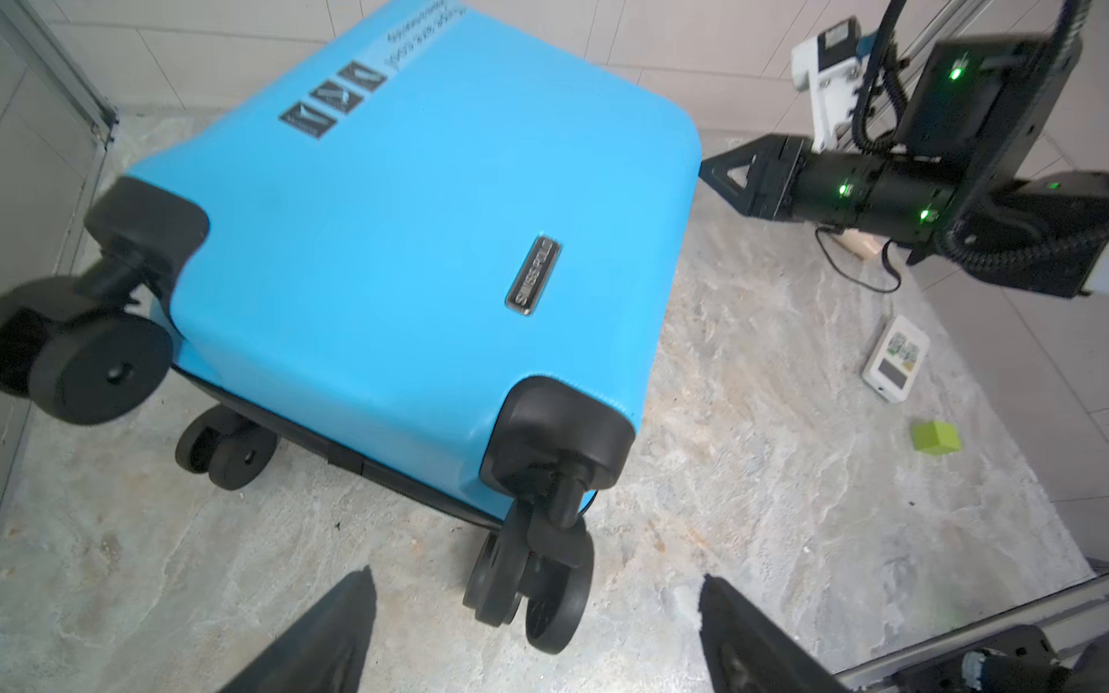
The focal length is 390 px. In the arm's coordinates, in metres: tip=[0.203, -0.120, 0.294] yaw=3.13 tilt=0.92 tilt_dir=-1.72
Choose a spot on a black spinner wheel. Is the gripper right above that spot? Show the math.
Black spinner wheel: pixel (101, 362)
Where the gripper would land: (474, 573)
Gap right in the picture ≈ -0.189 m
Gap up in the picture ≈ 0.089 m
Picture right, in the arm's axes = (cos(yaw), sin(yaw)) = (cos(3.13), sin(3.13)) = (-1.000, 0.012)
Picture up, in the arm's axes = (-sin(yaw), cos(yaw)) = (-0.012, -1.000)
Move = gap right × picture right + gap up × picture up = -0.189 × (-1.000, 0.012) + 0.089 × (-0.012, -1.000) = (0.188, -0.091) m
Goal = tip + move = (0.203, -0.120) + (0.188, -0.091) = (0.391, -0.211) m
Distance to move = √(0.188² + (-0.091)²) = 0.209 m
Lined up (within 0.02 m)? 0.209 ≥ 0.02, so no
